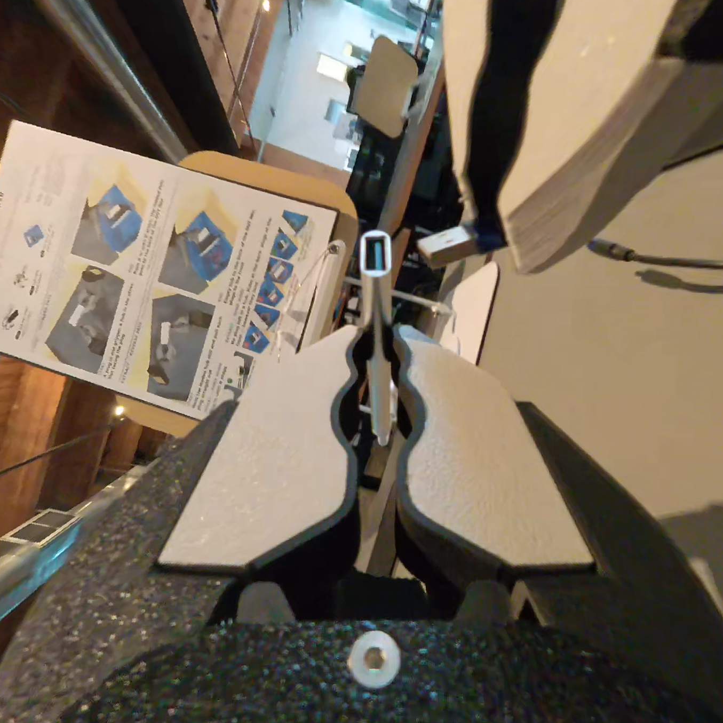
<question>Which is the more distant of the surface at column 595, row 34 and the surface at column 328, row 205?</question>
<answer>Farther: the surface at column 328, row 205</answer>
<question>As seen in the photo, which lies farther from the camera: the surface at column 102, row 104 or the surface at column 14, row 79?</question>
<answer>Farther: the surface at column 102, row 104</answer>
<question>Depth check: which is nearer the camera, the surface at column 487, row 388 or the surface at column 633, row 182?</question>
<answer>That's the surface at column 633, row 182.</answer>
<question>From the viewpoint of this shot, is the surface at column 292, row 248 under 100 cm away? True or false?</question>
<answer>true</answer>
